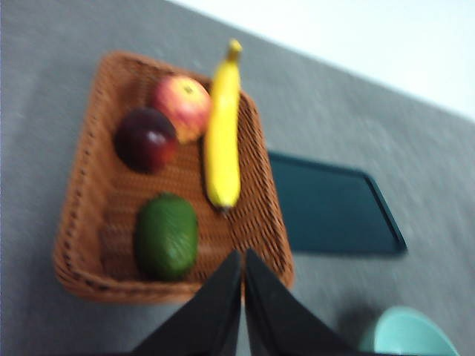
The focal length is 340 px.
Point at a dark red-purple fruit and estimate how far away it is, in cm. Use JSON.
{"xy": [146, 139], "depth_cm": 32.6}
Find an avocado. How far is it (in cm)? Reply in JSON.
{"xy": [165, 236], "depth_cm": 27.4}
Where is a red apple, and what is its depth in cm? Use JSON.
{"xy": [181, 106], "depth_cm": 36.3}
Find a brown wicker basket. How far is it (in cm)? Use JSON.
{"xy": [89, 245], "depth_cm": 27.2}
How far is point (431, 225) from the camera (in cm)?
58.4
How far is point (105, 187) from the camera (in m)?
0.32
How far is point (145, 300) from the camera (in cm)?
24.5
